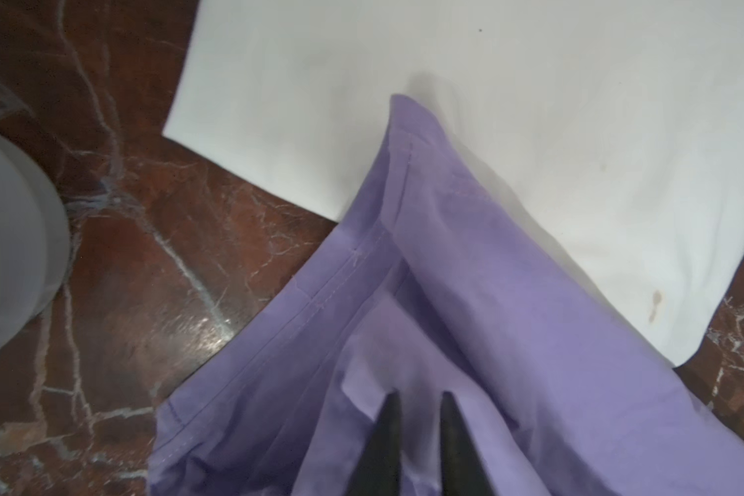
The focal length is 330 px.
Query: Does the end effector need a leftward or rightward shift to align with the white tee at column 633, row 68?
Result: That's right.
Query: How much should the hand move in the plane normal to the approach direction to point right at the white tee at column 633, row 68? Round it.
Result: Move 4 inches to the right and 3 inches up.
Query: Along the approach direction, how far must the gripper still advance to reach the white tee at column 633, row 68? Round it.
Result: Still 4 inches.
